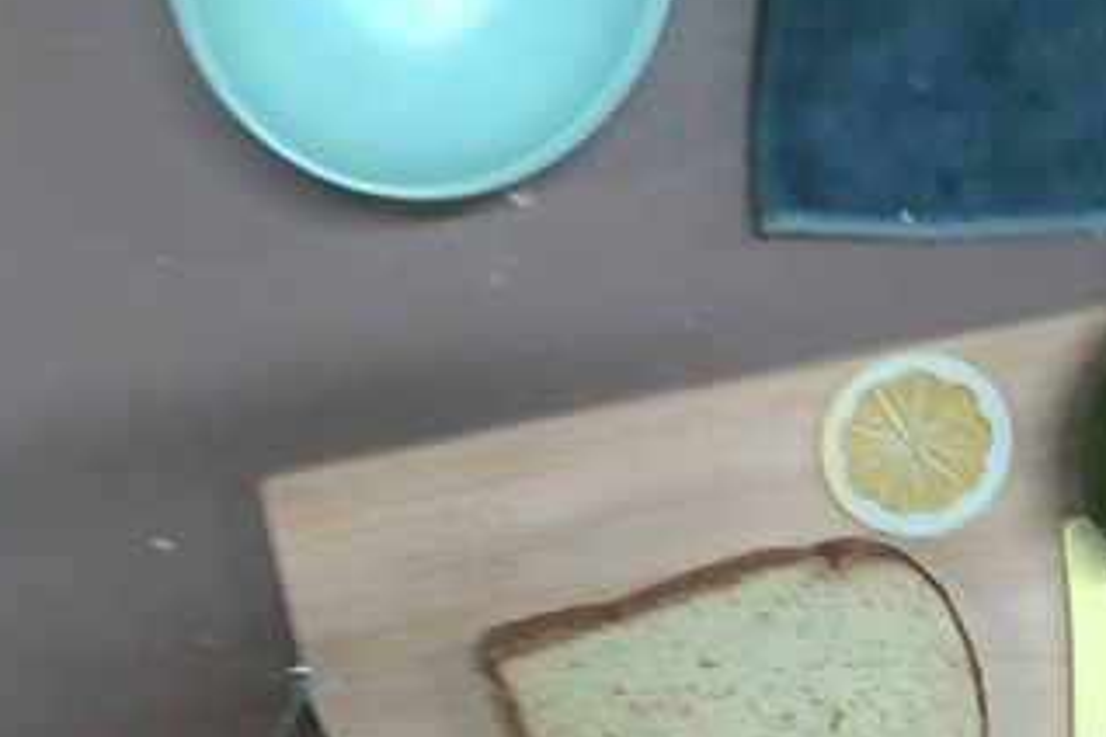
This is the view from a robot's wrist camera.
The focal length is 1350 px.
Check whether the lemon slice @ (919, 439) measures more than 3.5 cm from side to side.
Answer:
yes
